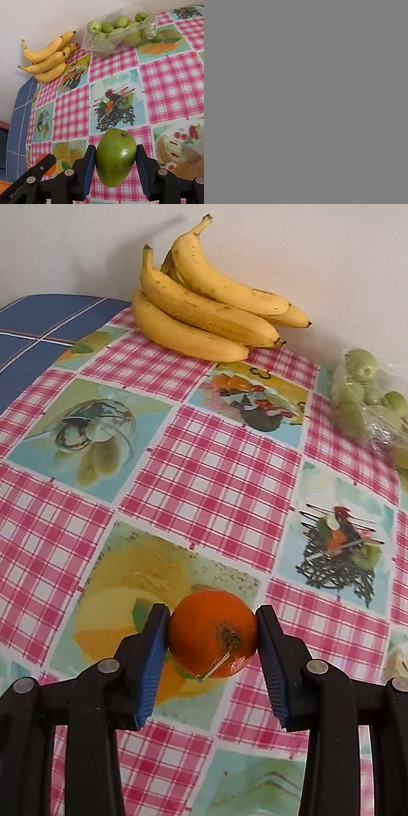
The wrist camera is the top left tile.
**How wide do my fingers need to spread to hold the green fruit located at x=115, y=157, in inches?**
1.3 in

